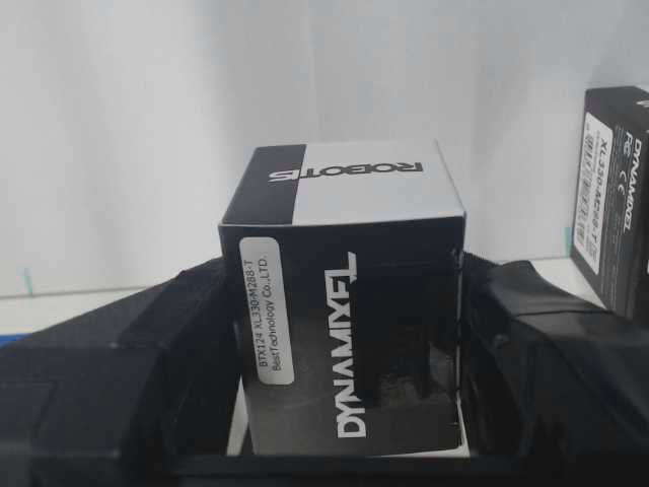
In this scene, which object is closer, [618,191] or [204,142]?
[618,191]

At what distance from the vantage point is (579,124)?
0.209m

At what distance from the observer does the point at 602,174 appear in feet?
0.617

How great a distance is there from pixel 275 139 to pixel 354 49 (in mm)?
38

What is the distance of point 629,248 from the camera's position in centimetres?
17.3

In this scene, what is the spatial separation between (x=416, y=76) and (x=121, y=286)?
0.129 m

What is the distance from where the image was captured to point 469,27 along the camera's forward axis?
19.8 centimetres

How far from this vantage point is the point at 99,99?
21.4 centimetres

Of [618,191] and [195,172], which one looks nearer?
[618,191]

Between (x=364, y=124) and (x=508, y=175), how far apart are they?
5.1 cm

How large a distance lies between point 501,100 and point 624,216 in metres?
0.056

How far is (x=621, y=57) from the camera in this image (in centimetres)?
19.9

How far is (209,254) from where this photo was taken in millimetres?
236

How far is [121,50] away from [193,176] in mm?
45

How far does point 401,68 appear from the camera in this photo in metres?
0.204

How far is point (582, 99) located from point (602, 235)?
4.6 cm

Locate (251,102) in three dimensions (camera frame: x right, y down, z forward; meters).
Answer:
(-0.022, -0.048, 0.211)

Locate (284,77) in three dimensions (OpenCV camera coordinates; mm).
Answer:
(-11, -55, 207)

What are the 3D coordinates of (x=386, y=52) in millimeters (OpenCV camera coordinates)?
(20, -62, 202)

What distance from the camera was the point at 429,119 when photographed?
0.211 metres
